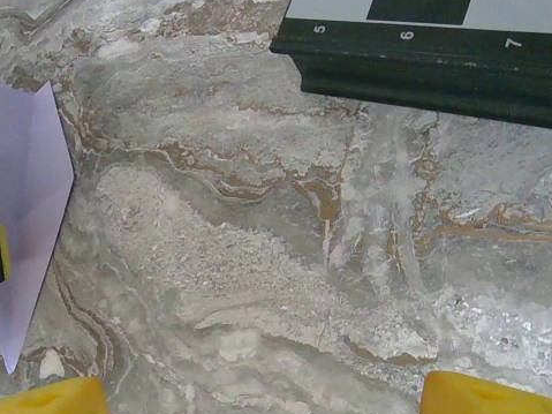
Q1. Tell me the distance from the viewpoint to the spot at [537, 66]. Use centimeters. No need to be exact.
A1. 16cm

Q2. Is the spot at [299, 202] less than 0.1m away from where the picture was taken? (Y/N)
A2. N

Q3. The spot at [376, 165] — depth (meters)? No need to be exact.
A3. 0.22m

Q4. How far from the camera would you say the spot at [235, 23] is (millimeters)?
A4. 282mm

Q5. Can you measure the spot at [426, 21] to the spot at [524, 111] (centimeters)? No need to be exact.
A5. 6cm

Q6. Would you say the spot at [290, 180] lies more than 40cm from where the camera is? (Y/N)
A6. N

